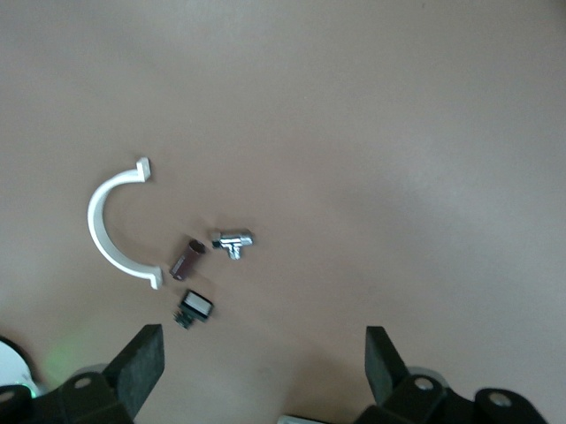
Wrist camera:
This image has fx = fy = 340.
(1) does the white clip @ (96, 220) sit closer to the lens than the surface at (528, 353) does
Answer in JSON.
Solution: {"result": true}
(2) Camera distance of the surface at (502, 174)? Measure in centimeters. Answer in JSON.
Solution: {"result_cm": 47.3}
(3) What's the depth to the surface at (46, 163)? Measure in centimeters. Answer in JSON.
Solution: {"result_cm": 48.4}
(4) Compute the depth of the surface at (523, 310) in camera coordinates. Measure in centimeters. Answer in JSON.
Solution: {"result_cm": 55.3}
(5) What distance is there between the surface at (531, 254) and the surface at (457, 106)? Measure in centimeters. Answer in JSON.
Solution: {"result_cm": 26.2}
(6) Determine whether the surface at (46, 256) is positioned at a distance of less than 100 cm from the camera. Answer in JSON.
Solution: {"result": true}
